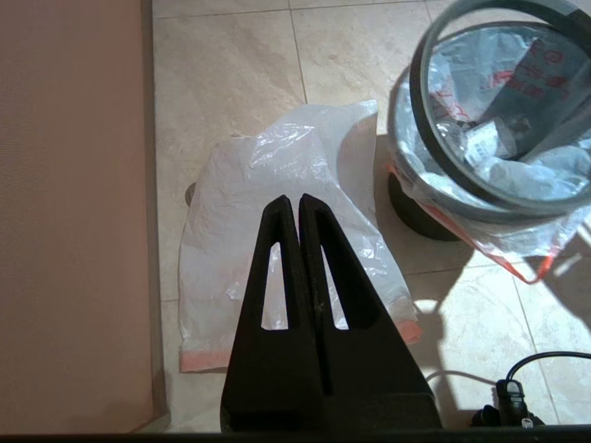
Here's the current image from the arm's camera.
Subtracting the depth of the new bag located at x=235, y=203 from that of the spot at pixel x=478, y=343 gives 14.1 centimeters.
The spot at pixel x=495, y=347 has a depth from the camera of 68.4 centimeters.
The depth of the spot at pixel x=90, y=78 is 42.5 centimeters.
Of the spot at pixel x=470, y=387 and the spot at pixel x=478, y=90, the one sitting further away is the spot at pixel x=470, y=387.
